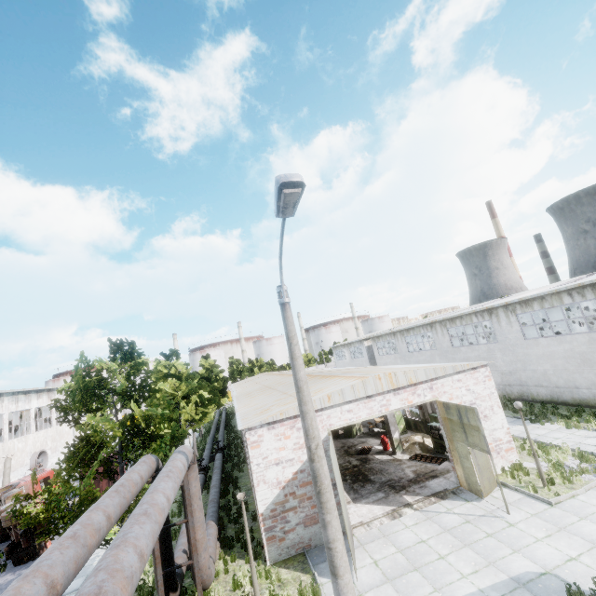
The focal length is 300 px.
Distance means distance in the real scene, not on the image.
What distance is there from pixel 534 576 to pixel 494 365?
21.1m

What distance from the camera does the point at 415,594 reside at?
8.64 metres

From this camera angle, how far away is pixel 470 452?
12.6 meters

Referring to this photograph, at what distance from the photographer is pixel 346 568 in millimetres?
5754

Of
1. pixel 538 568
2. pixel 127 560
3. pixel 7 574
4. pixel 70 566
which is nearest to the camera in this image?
pixel 127 560

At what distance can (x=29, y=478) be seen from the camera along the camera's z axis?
20812 millimetres

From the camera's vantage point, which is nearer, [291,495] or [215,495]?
[291,495]

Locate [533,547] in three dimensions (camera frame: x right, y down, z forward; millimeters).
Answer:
(7447, 7889, 9438)

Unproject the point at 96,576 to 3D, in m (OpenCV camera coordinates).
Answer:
(-2.28, 3.16, 3.38)

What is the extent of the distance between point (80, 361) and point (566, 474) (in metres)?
19.6

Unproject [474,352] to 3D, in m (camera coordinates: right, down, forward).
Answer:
(16.81, 5.19, 28.39)

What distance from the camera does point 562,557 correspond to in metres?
8.83

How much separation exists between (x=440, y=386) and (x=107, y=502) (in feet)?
45.2

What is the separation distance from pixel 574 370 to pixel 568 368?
332mm

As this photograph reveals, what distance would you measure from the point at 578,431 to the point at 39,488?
34.4 m

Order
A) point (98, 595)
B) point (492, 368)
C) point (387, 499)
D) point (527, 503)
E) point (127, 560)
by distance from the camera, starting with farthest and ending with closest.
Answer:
1. point (492, 368)
2. point (387, 499)
3. point (527, 503)
4. point (127, 560)
5. point (98, 595)

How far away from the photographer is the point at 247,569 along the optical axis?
10.5 m

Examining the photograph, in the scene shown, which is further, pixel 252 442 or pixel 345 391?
pixel 345 391

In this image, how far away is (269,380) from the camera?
32.9 m

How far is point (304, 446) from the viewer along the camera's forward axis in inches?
493

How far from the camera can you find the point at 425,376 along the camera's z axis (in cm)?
1423

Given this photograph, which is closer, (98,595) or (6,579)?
(98,595)

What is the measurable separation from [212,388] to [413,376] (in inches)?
951
